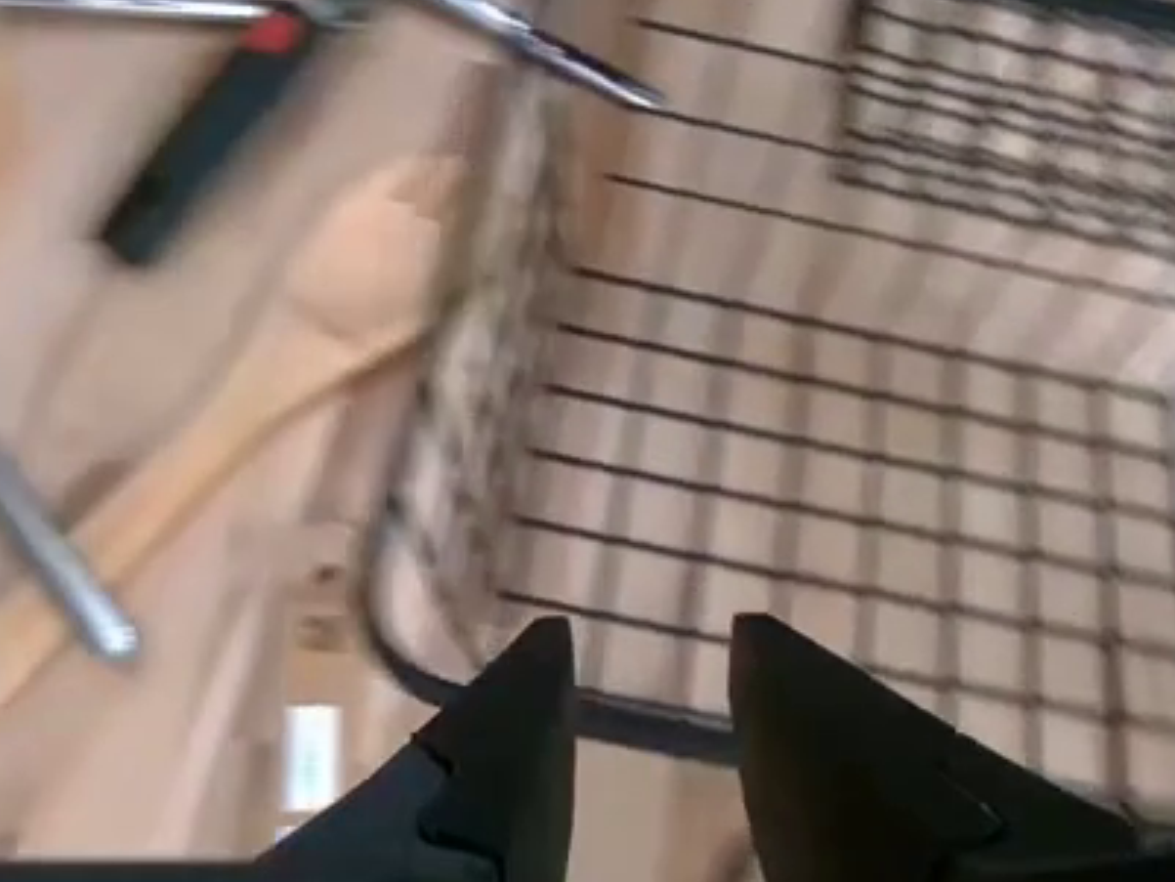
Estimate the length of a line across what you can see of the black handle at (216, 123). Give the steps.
True size ~ 11.4 cm
Endpoints: (115, 256), (302, 11)
Size in the image = sqrt((302 - 115)**2 + (256 - 11)**2) = 308 px
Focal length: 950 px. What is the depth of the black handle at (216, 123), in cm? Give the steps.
Depth = focal length * true size / size in the image = 950 * 11.4 / 308 = 35.2 cm
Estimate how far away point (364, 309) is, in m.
0.323
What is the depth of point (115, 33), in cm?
36.6
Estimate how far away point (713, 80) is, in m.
0.393
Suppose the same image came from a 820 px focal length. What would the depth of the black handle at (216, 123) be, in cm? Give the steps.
Depth = focal length * true size / size in the image = 820 * 11.4 / 308 = 30.4 cm
